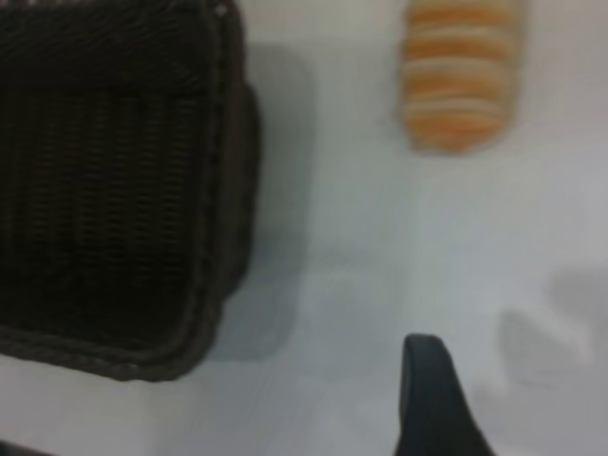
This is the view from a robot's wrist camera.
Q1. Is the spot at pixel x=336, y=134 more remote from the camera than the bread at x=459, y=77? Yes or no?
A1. Yes.

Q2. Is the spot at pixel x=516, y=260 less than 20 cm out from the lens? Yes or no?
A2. No.

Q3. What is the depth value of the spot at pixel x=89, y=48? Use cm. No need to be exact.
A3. The spot at pixel x=89, y=48 sits about 35 cm away.

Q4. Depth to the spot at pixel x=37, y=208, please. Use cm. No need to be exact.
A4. I'd say 42 cm.

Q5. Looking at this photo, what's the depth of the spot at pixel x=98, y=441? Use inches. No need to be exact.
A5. 15 in or so.

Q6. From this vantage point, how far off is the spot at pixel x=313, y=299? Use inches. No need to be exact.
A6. Roughly 14 in from the viewpoint.

